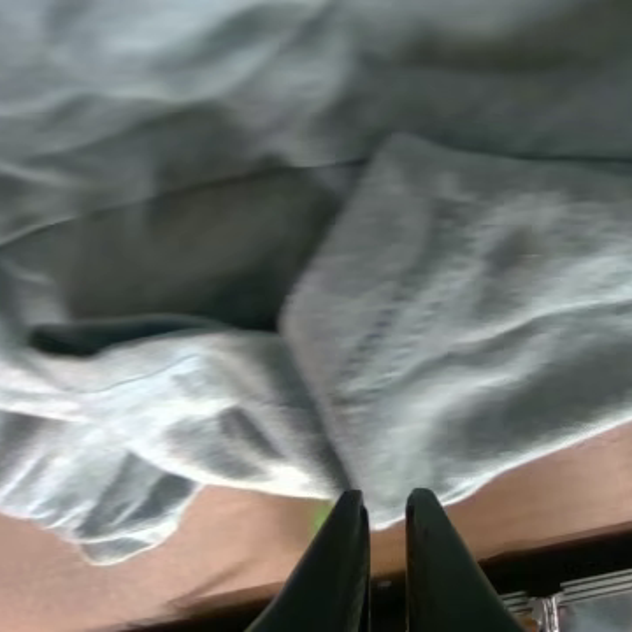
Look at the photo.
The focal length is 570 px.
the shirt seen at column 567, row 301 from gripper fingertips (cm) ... 5
